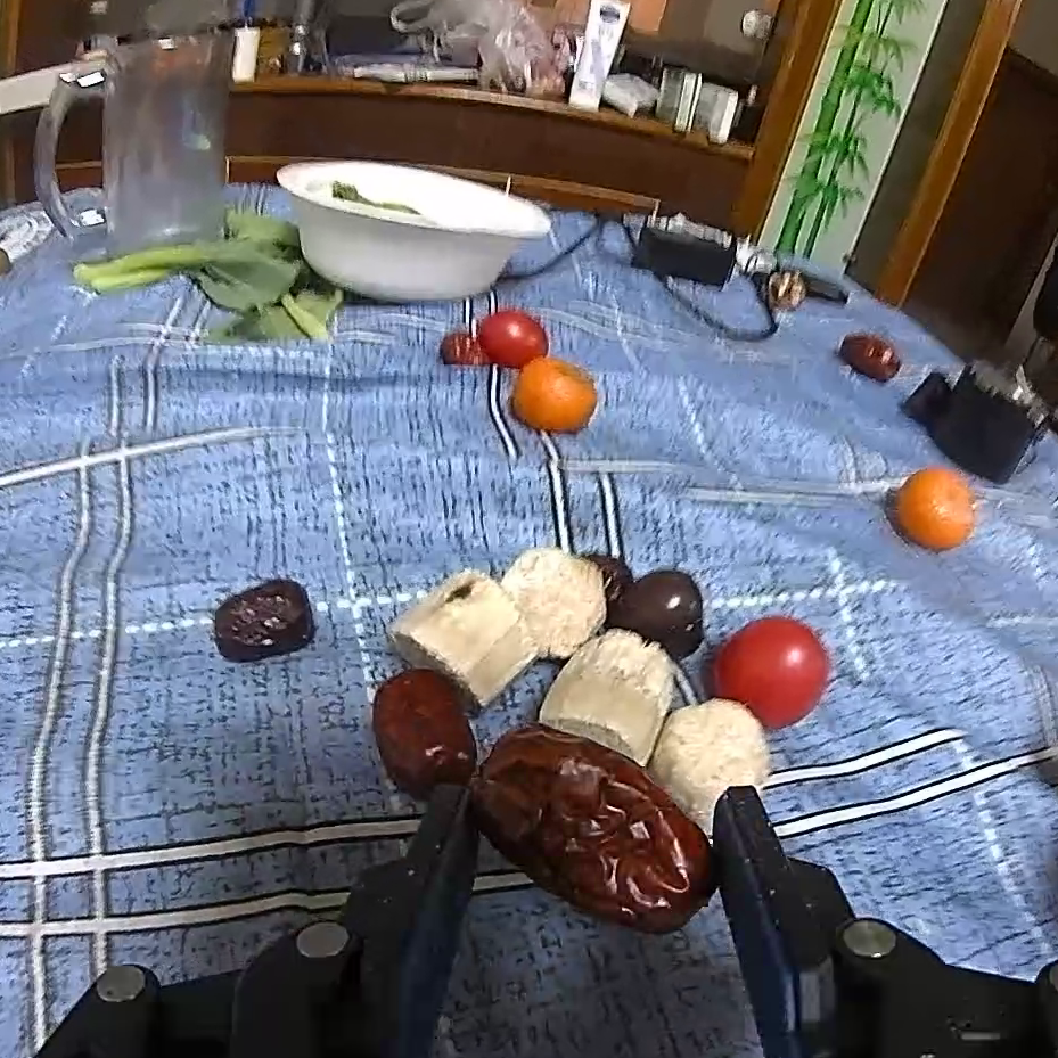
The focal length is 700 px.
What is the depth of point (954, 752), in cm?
18.2
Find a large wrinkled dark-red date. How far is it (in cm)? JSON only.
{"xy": [592, 838], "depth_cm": 10.6}
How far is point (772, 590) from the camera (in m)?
0.222
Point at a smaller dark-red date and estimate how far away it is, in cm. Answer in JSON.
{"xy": [424, 724], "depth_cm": 14.5}
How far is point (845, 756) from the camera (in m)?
0.186
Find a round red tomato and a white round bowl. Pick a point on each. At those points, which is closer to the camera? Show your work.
Round red tomato: pixel (770, 670), depth ≈ 17.1 cm
White round bowl: pixel (411, 235), depth ≈ 27.9 cm
Depths: 17.1 < 27.9
Answer: round red tomato
